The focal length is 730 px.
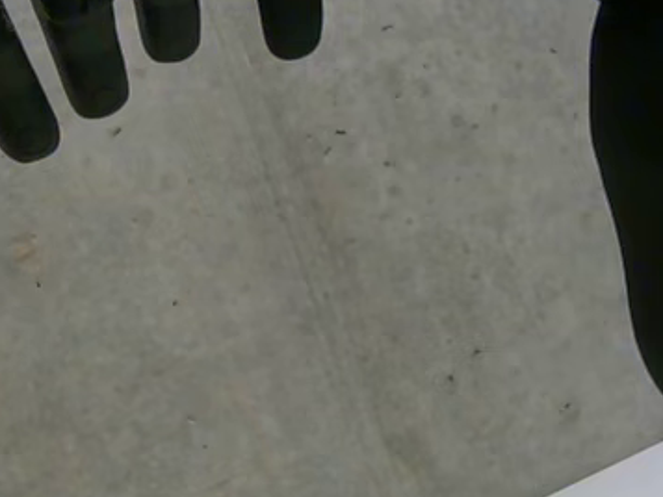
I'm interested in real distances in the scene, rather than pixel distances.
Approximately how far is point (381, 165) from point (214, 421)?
1.000 ft

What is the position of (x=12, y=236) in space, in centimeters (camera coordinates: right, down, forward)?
(-28.8, -1.1, 65.0)

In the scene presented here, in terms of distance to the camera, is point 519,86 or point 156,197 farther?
point 519,86

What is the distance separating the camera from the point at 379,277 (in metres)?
0.735

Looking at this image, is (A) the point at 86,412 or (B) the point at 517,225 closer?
(A) the point at 86,412

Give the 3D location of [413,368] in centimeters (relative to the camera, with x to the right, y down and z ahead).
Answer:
(8.2, 12.1, 73.0)

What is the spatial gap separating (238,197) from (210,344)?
0.473 ft

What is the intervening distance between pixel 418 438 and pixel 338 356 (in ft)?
0.382

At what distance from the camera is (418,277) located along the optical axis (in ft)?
2.447

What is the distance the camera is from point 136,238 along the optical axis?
67.8 cm

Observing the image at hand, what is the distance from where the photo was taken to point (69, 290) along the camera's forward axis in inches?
25.82

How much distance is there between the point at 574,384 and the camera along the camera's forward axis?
774 mm

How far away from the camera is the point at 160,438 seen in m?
0.657

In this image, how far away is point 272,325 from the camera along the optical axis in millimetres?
700

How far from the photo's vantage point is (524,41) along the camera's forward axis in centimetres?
81.7

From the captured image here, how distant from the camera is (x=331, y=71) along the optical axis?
0.753m

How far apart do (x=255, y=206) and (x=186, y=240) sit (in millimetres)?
74

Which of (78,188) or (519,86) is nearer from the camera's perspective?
(78,188)

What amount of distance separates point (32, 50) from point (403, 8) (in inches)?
14.66

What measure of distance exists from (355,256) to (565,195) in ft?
0.816

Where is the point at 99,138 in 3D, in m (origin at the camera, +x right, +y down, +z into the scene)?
(-0.217, -0.103, 0.684)
